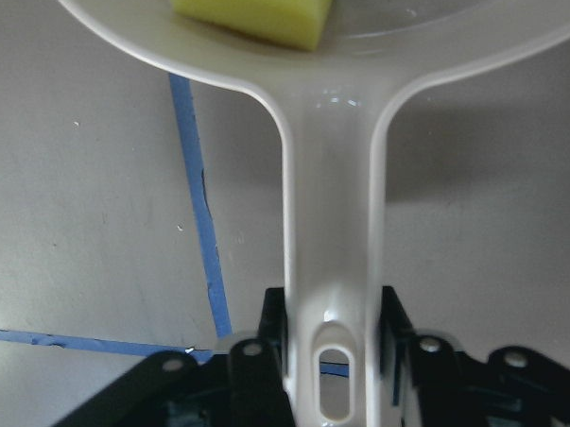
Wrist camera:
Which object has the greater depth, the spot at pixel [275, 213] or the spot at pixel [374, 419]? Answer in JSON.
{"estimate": "spot at pixel [275, 213]"}

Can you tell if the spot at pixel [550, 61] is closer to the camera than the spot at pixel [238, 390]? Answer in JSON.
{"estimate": false}

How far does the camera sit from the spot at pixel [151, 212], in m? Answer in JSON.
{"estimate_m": 0.245}

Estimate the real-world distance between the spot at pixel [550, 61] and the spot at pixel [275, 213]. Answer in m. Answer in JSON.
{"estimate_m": 0.138}

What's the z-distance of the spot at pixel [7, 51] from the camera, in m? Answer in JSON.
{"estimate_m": 0.228}

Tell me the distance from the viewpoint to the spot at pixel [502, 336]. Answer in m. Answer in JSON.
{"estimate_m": 0.223}

